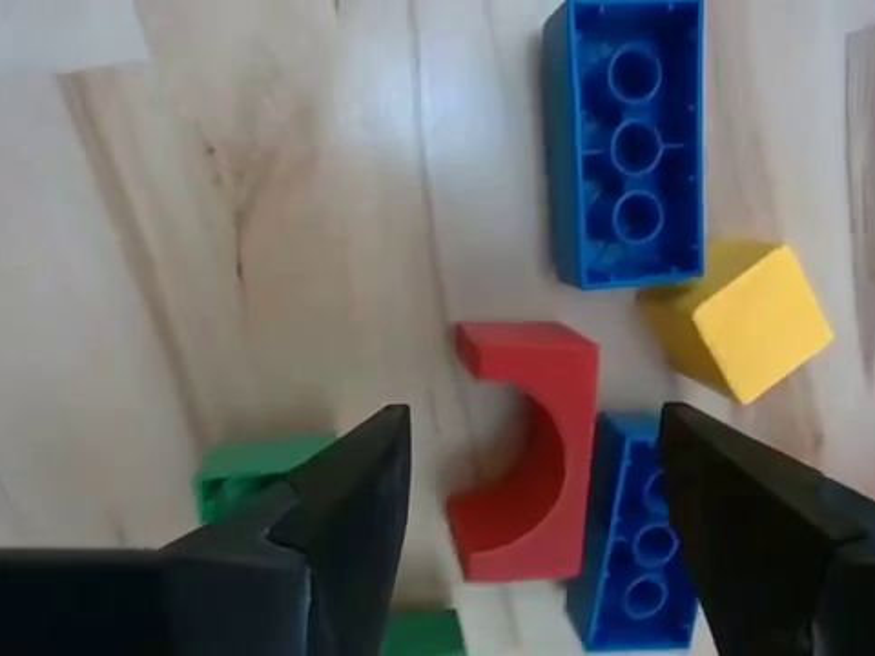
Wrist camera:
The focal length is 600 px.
If this photo were mirrored horizontally, would the red arched block at (520, 518) appear to the left or right of the yellow block at (739, 321)? Format: JSON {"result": "right"}
With image rows numbered from the top starting at zero, is the row number of the red arched block at (520, 518) smaller than that of the yellow block at (739, 321)? Format: JSON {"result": "no"}
If the image is read out row by row starting from the top, is the red arched block at (520, 518) reached after the yellow block at (739, 321)? Format: JSON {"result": "yes"}
Tap the yellow block at (739, 321) on its side farthest from the red arched block at (520, 518). Does it scoot right or left as the camera sees it? Format: JSON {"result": "left"}
